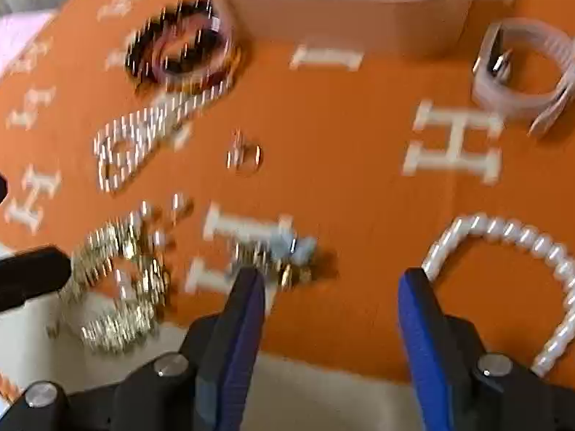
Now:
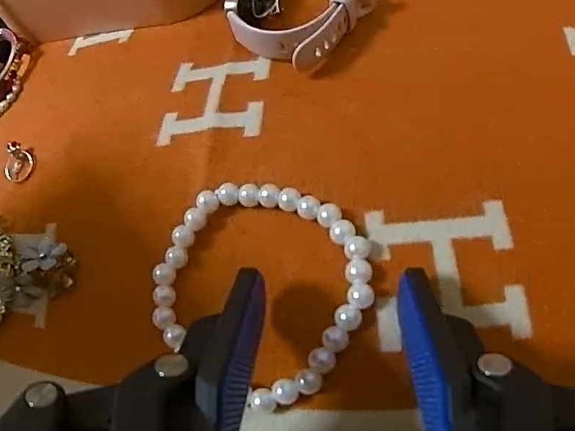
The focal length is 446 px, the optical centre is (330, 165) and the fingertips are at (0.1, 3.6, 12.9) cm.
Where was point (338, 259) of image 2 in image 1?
[559, 290]
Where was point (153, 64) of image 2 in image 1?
[390, 96]
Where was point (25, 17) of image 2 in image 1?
[248, 18]
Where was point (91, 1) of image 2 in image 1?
[331, 25]
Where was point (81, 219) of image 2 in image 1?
[322, 221]
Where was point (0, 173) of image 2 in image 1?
[216, 159]
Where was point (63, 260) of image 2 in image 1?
[311, 254]
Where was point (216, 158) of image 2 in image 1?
[462, 194]
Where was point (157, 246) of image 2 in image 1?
[408, 257]
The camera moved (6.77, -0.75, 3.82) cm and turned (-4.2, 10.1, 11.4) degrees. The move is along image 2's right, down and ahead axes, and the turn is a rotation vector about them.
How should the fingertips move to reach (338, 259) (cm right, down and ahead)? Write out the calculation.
In image 1: (559, 290)
Lens distortion: too large to triangulate
Depth by eye ≈ 13.9 cm
Right of the camera = (x - centre x) * depth / focal length = (338 - 330) * 13.9 / 446 = 0.2 cm
Down from the camera = (y - centre y) * depth / focal length = (259 - 165) * 13.9 / 446 = 2.9 cm
From the fingertips = (right, down, depth) - fingertips = (0.2, 2.9, 13.9) - (0.1, 3.6, 12.9) = (0.1, -0.7, 1.0) cm
Would the fingertips close on that exact spot? maybe
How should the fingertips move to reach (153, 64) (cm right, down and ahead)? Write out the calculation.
In image 1: (390, 96)
Lens distortion: too large to triangulate
Depth by eye ≈ 20.3 cm
Right of the camera ≈ -8.7 cm
Down from the camera ≈ -5.0 cm
From the fingertips = (right, down, depth) - fingertips = (-8.7, -5.0, 20.3) - (0.1, 3.6, 12.9) = (-8.8, -8.6, 7.4) cm
Would the fingertips close on that exact spot? no
